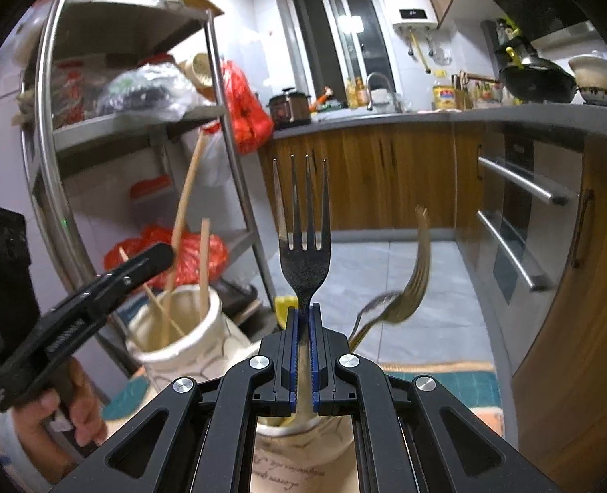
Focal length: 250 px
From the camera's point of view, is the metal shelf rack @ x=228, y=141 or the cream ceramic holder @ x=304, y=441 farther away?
The more distant is the metal shelf rack.

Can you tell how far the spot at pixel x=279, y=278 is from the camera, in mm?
About 1403 millimetres.

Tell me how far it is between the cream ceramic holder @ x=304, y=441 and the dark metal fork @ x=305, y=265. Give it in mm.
~104 millimetres

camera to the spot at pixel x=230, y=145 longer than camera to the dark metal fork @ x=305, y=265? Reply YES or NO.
YES

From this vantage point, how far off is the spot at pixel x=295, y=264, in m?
Estimated at 0.122 metres.

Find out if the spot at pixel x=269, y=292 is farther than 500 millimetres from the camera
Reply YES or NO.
YES

